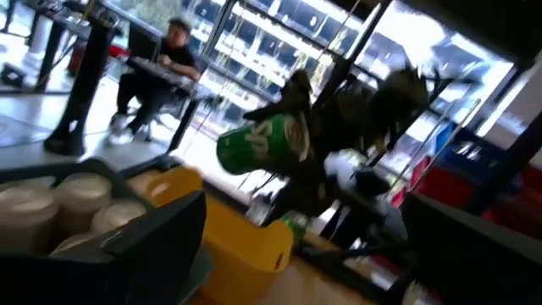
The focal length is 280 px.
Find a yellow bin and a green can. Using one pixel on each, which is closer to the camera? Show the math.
Yellow bin: at (249, 249), depth ≈ 63.3 cm
Green can: at (272, 140), depth ≈ 30.8 cm
Compare the depths: 30.8 < 63.3
Closer to the camera: green can
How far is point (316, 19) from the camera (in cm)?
319.8
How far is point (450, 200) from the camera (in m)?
2.14
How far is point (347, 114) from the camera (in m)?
0.35
